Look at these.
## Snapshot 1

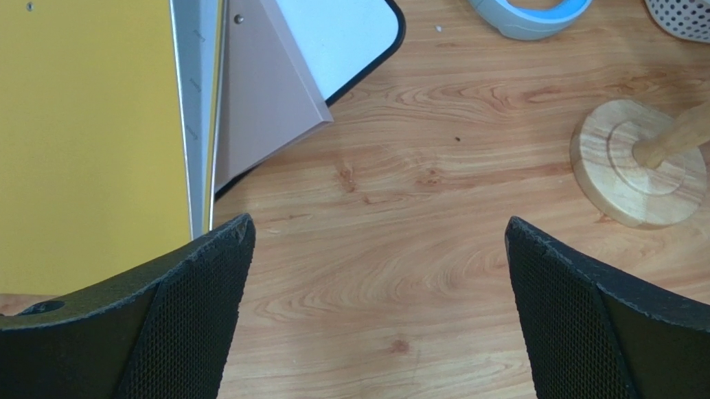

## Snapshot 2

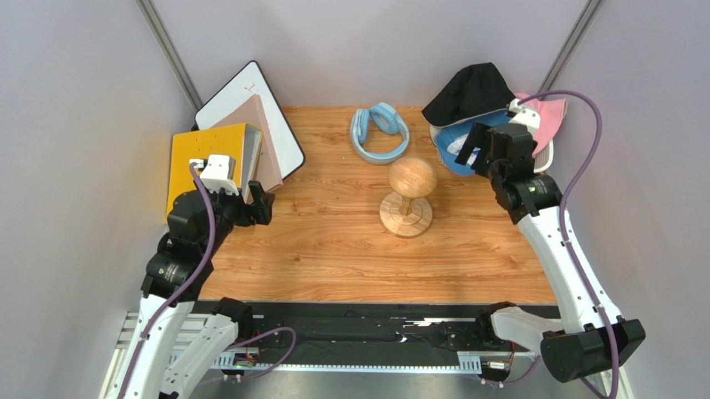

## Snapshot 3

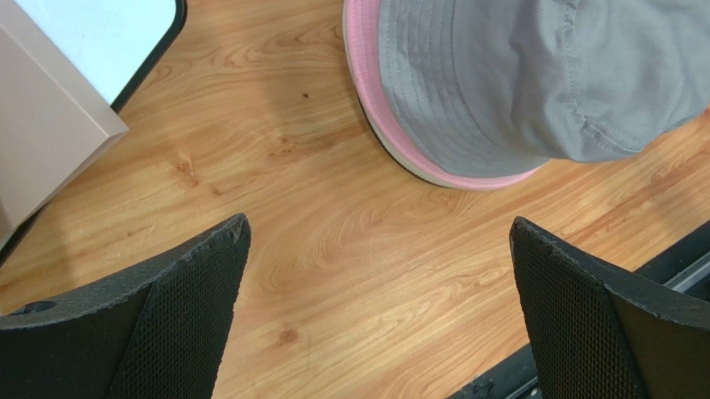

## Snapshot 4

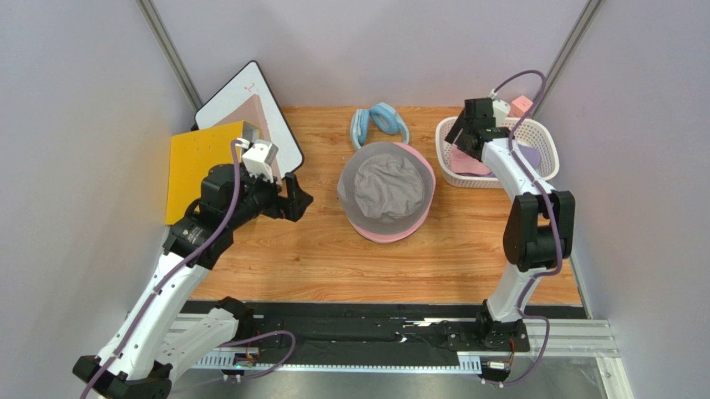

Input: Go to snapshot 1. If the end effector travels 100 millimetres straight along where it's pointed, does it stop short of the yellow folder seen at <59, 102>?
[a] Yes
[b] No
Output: a
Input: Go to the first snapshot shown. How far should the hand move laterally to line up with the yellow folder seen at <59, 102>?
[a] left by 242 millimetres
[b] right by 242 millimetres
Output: a
